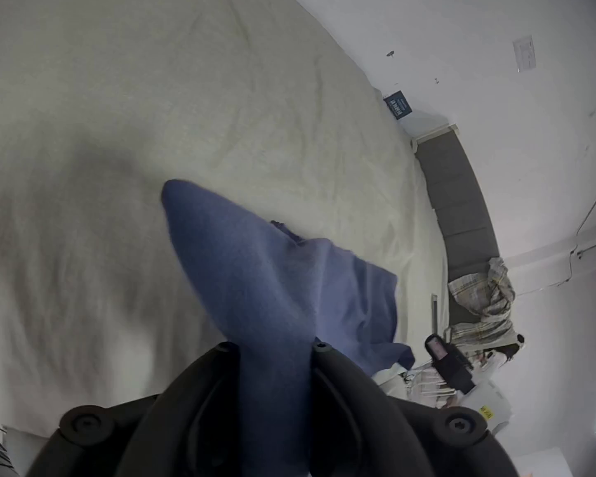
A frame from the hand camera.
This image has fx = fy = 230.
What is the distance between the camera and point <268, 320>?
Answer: 9 cm.
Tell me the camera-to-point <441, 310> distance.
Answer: 80 cm.
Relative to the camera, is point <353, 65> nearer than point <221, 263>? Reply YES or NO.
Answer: NO.
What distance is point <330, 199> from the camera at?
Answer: 31 cm.
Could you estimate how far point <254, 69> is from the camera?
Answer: 24 cm.
